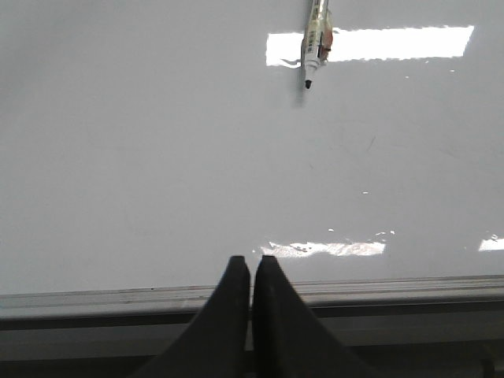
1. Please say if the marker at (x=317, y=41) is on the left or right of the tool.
right
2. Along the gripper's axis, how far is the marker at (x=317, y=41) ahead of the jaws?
12 in
